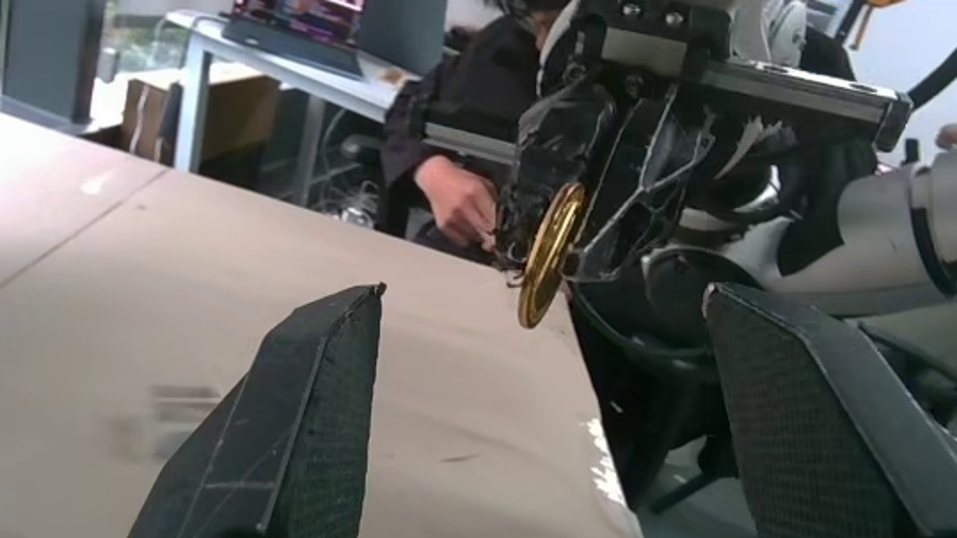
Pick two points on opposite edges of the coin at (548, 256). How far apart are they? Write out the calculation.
True size ≈ 2.8 cm
Edges: (524, 327), (574, 181)
Apparent size = sqrt((574 - 524)^2 + (327 - 181)^2) = 154 px
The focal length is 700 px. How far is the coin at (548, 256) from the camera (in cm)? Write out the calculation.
Distance from the camera = focal length * true size / apparent size = 700 * 2.8 / 154 = 12.7 cm
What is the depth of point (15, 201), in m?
0.48
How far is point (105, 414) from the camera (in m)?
0.33
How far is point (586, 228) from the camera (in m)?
0.12
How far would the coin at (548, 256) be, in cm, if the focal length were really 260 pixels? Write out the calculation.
Distance from the camera = focal length * true size / apparent size = 260 * 2.8 / 154 = 4.7 cm
